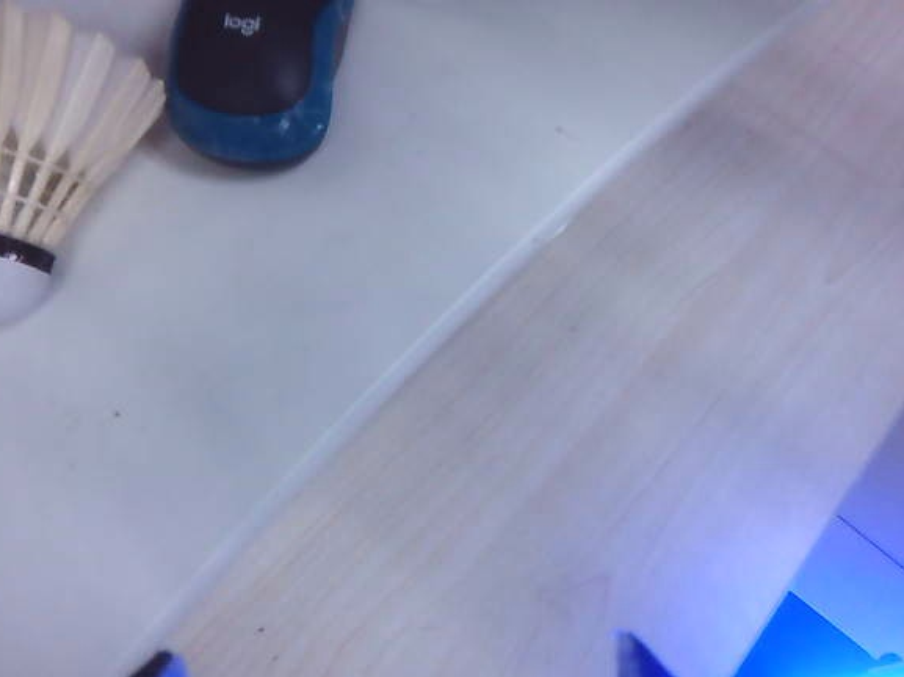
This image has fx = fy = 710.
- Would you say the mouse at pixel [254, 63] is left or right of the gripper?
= left
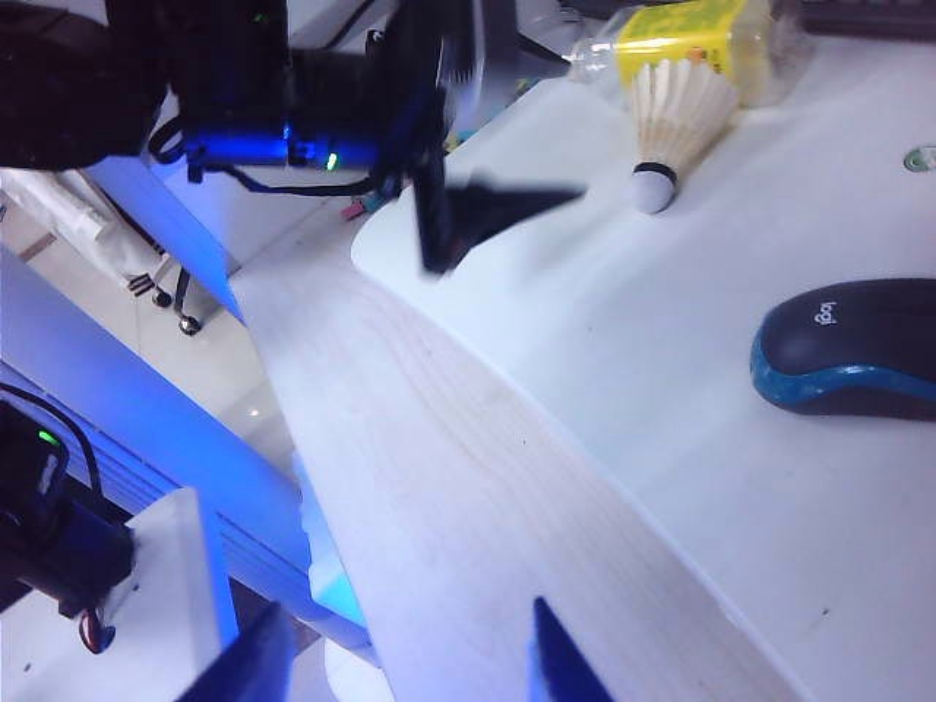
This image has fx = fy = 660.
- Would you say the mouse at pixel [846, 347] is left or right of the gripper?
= right
